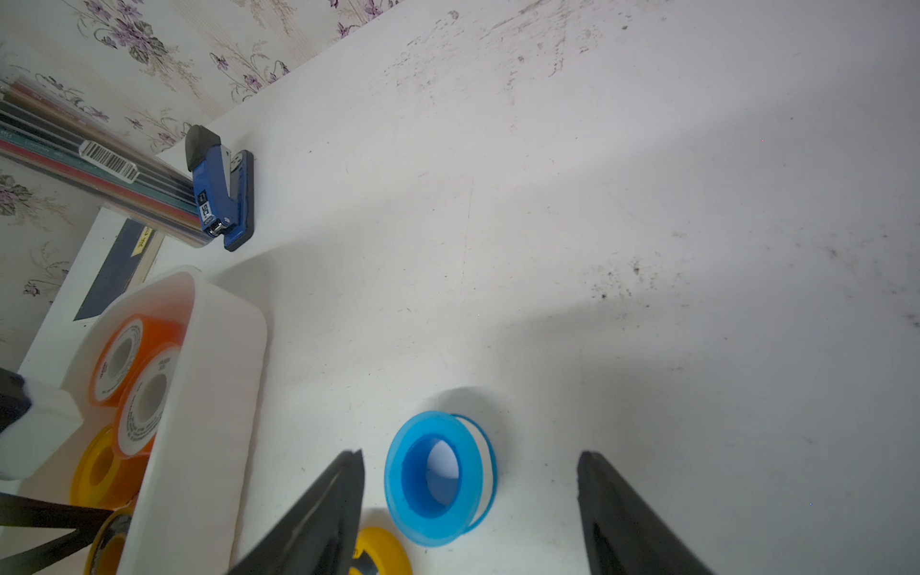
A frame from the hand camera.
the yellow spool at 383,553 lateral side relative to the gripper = Left.
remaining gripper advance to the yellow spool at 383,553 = 0.03 metres.
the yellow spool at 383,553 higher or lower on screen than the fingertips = Lower.
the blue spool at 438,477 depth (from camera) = 0.18 metres.
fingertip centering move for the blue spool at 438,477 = Left by 0.01 metres and down by 0.08 metres.
